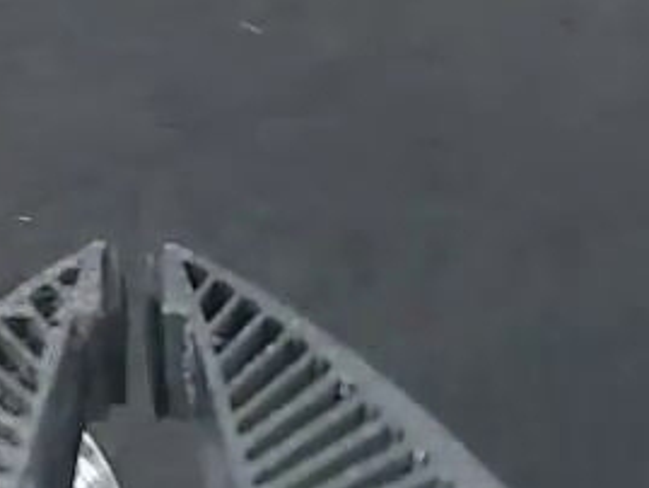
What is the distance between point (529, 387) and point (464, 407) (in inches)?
0.52

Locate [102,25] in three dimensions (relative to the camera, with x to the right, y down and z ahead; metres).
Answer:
(-0.053, -0.052, 0.252)

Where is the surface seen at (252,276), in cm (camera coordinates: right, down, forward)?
(-1.5, 0.7, 21.9)

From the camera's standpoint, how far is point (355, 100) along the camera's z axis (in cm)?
24.4

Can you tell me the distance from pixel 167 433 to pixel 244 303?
84mm

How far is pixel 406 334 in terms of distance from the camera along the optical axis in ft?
0.703

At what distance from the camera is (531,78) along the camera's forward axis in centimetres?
25.1

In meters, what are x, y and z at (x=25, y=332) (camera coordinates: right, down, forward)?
(-0.033, 0.010, 0.118)

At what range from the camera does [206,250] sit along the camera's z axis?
0.221 m

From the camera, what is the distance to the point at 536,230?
0.228m

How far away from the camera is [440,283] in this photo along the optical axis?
22.1cm

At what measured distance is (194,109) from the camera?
241 millimetres

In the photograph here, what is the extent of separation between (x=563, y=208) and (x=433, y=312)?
0.038m

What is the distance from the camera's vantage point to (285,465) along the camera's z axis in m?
0.103

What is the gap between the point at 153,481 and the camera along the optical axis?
0.196 metres

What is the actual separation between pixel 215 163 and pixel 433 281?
53 millimetres

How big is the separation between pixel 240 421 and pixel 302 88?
0.484 ft

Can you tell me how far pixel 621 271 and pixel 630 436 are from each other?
0.035 m
